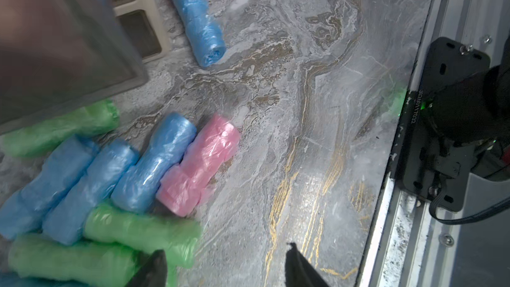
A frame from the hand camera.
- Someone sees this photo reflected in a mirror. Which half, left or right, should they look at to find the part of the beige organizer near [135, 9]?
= right
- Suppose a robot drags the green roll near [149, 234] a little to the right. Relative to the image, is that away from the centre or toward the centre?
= toward the centre
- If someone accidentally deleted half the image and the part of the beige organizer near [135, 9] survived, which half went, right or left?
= right
